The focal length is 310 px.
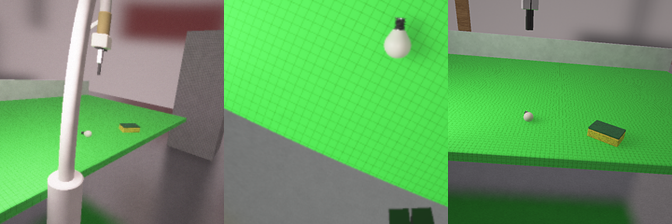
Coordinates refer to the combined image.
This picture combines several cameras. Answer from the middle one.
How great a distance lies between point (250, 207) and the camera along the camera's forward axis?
4.222 ft

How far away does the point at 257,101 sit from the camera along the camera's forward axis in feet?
1.324

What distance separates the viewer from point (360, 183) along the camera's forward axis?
117.9 cm

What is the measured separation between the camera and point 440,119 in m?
0.383

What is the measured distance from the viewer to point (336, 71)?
1.240ft

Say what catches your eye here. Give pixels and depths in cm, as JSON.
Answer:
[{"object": "bulb", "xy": [397, 40], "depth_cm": 32.8}]

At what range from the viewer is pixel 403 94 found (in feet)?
1.240
